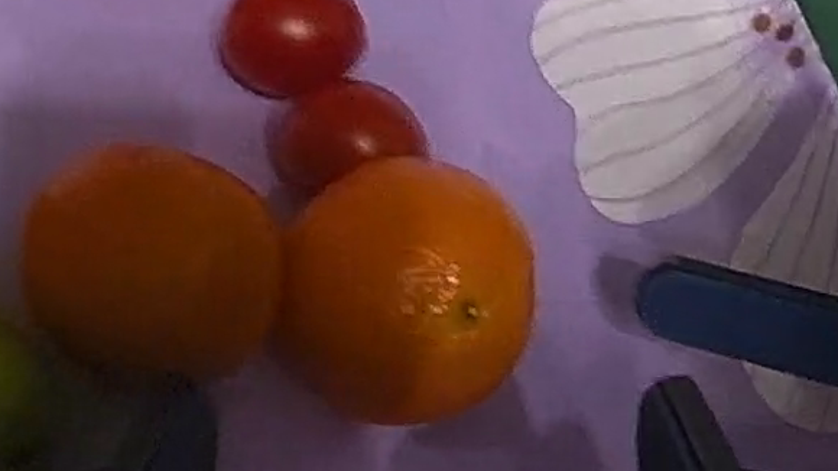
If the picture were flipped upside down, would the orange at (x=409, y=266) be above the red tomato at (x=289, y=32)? Yes
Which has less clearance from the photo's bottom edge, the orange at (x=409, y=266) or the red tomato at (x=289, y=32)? The orange
